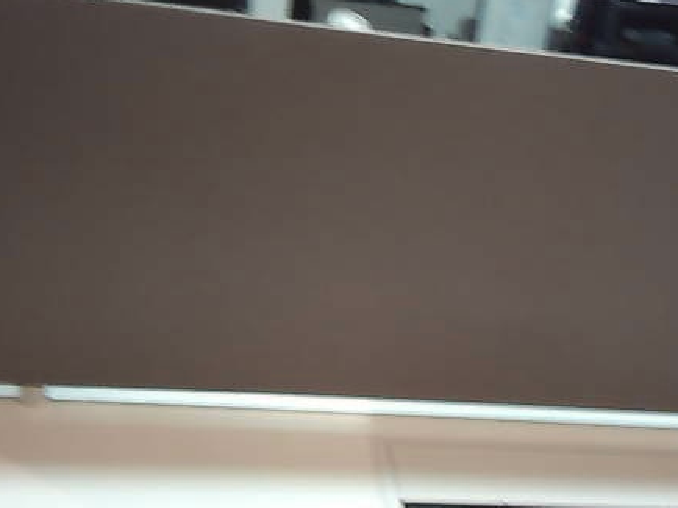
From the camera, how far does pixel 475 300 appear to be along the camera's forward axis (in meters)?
0.622

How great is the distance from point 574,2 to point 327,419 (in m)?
1.724

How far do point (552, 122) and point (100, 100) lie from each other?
34.2cm

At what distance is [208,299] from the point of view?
1.983 feet

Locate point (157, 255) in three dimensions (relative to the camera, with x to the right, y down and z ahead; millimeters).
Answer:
(-149, 2, 585)

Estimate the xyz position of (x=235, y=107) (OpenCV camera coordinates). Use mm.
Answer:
(-77, -109, 541)

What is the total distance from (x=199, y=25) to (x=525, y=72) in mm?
242

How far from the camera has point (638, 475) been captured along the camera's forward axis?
2.060 feet

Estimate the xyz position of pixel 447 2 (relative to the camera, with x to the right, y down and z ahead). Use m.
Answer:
(0.481, -1.109, 3.209)

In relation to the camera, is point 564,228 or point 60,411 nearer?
point 564,228

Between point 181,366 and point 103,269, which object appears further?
point 181,366

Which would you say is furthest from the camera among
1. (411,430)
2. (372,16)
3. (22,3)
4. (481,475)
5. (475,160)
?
(372,16)

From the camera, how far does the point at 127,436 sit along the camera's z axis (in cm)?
61.0

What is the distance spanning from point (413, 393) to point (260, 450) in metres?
0.153

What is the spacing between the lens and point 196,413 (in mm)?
656

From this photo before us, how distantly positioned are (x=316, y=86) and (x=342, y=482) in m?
0.317

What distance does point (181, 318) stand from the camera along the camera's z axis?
0.610 meters

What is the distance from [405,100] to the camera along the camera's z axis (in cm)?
54.6

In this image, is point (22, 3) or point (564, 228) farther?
point (564, 228)

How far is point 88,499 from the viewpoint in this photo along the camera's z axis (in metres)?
0.530

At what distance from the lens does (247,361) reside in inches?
24.90

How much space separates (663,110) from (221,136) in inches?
13.59

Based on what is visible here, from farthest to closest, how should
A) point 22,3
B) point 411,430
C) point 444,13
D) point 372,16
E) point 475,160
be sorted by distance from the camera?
point 444,13, point 372,16, point 411,430, point 475,160, point 22,3
